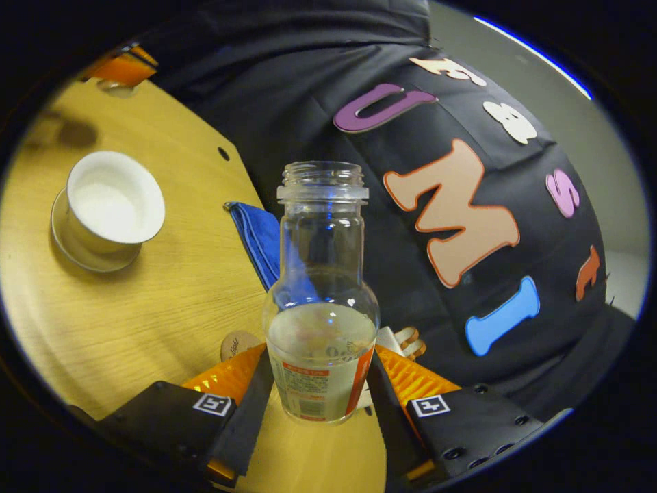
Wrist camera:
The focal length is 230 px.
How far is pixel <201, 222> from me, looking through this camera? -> 0.317 m
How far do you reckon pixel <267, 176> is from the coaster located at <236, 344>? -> 0.582 m
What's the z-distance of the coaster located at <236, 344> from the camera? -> 0.215 m
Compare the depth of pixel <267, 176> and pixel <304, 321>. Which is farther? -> pixel <267, 176>
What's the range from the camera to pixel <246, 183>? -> 0.622 m
